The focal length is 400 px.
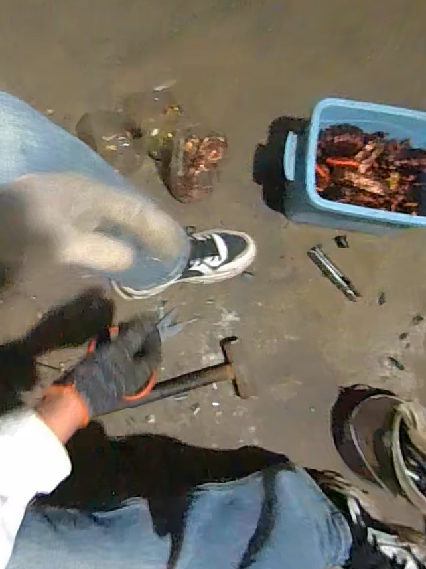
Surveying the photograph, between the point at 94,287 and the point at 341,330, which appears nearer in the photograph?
the point at 94,287

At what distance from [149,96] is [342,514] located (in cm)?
84.0

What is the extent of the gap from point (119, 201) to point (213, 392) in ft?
1.778

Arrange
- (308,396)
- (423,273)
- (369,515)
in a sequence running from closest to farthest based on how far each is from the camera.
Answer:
(369,515) → (308,396) → (423,273)

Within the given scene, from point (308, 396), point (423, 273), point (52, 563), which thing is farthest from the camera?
point (423, 273)

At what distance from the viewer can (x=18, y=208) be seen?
9.79 inches

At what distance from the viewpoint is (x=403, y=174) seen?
769mm

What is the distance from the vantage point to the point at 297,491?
630 millimetres

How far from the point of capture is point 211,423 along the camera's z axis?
2.452ft

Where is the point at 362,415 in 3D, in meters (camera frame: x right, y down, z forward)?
(0.241, 0.217, 0.753)

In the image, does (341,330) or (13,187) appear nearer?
(13,187)

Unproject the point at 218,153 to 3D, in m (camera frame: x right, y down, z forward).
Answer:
(0.002, -0.234, 0.697)

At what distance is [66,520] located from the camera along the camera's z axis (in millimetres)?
404

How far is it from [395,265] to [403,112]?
0.933 ft

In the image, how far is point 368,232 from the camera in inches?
33.10

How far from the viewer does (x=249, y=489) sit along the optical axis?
0.607 meters

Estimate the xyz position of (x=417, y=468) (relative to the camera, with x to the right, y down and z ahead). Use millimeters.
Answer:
(306, 282, 715)

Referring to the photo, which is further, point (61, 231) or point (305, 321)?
point (305, 321)

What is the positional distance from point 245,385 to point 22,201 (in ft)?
1.930

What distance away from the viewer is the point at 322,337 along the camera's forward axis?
0.809 meters

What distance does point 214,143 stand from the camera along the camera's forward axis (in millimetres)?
695

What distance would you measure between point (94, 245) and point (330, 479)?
65.7 cm

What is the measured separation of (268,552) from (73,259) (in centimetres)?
45.3
